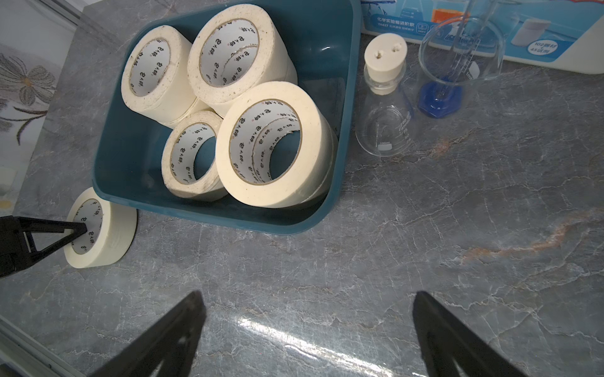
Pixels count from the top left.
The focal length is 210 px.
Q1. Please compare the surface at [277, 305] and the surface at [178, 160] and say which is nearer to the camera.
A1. surface at [277, 305]

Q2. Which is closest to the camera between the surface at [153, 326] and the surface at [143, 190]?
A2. surface at [153, 326]

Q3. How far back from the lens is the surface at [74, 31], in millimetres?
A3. 588

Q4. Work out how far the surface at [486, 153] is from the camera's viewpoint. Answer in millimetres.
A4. 208

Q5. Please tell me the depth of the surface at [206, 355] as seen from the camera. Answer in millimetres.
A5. 269

